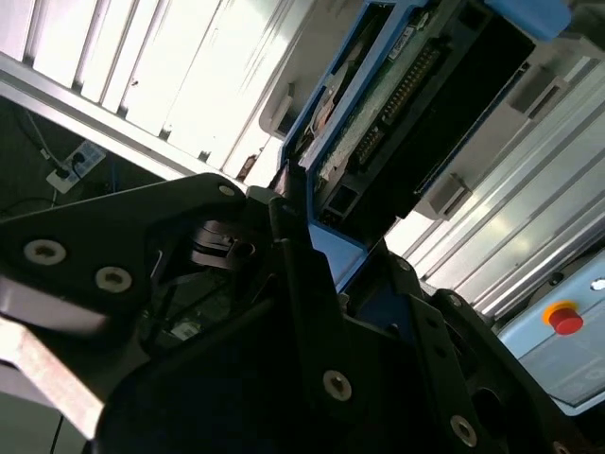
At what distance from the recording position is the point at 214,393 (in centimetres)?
6.3

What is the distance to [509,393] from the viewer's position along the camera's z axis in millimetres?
96

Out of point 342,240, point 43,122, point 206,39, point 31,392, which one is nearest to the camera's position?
point 31,392

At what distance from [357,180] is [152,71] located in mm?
264

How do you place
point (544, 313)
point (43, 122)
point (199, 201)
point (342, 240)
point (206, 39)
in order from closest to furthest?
point (199, 201) → point (342, 240) → point (206, 39) → point (544, 313) → point (43, 122)

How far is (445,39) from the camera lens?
0.10 metres

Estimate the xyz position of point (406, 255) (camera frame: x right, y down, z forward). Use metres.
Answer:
(0.118, 0.035, 0.419)

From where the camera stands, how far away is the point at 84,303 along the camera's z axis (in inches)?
2.46

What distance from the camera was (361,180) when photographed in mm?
125

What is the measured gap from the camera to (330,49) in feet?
0.98

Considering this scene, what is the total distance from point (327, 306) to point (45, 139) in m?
1.40

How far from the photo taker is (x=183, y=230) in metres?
0.10

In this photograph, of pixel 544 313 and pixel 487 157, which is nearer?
pixel 487 157

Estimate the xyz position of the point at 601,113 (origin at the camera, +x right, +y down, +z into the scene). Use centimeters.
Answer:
(27.1, -10.0, 33.3)

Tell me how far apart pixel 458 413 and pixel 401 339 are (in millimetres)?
24

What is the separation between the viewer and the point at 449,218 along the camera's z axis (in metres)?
0.36

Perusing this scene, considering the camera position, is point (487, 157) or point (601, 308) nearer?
point (487, 157)

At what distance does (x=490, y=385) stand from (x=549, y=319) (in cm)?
38.4

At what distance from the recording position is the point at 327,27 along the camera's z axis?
292mm

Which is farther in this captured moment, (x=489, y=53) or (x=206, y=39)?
(x=206, y=39)

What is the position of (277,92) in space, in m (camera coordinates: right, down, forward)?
(-0.020, -0.113, 0.319)

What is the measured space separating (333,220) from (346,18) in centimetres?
22.2

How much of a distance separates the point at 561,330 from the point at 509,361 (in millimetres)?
376
